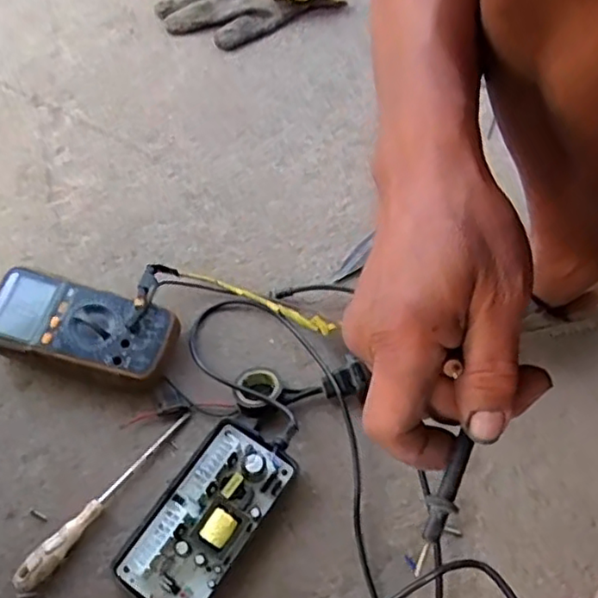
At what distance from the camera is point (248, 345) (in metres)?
0.657

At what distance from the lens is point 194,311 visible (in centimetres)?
66.7

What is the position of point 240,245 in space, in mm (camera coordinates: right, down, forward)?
(-65, -59, 713)

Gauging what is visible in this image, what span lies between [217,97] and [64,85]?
198mm

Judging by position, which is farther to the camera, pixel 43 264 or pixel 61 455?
pixel 43 264

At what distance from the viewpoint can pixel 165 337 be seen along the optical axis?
0.625m

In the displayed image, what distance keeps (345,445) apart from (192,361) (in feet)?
0.577

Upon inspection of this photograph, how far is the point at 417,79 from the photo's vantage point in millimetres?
318

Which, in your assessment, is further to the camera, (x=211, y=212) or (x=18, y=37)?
(x=18, y=37)

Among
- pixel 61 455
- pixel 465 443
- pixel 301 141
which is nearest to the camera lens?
pixel 465 443

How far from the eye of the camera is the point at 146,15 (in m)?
0.872

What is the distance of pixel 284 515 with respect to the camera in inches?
22.27

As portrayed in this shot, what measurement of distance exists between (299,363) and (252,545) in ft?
0.592

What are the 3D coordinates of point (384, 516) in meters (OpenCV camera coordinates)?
(0.076, 0.194, 0.562)

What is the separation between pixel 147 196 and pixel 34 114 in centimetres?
19.3

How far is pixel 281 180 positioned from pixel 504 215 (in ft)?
1.619

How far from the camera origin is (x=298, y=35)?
851mm

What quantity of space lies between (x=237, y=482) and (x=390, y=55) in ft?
1.228

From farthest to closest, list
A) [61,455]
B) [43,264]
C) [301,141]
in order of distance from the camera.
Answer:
[301,141] → [43,264] → [61,455]

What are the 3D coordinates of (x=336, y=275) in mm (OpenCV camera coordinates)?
(39, -25, 679)

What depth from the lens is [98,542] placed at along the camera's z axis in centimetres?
54.9

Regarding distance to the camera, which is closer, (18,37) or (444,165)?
(444,165)

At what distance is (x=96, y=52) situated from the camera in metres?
0.832
